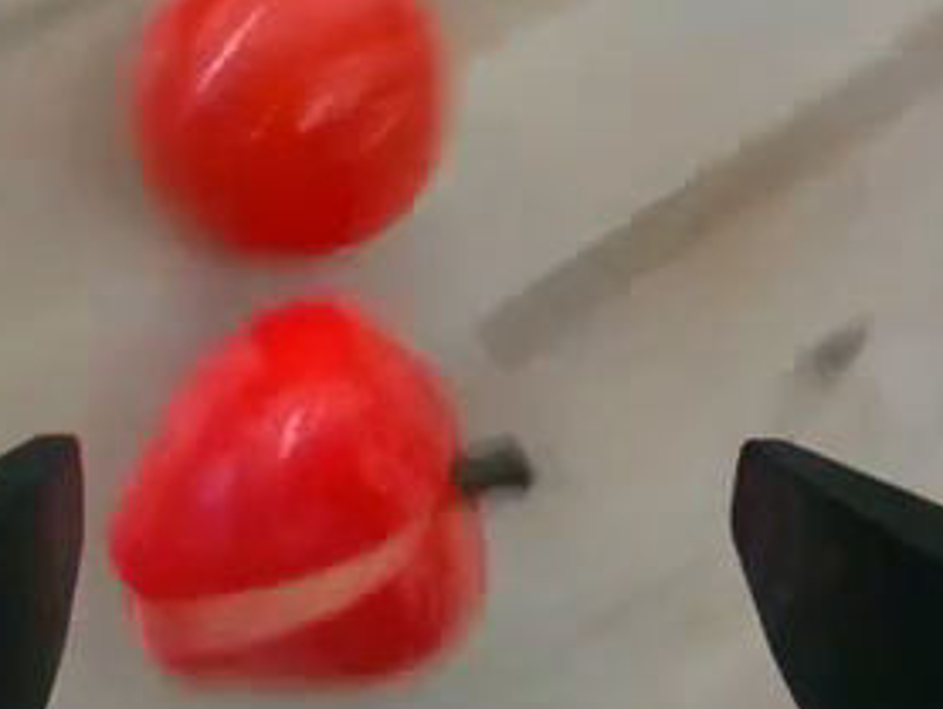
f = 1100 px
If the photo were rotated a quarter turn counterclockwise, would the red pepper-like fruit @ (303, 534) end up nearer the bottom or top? bottom
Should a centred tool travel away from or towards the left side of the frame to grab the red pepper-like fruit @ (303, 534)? towards
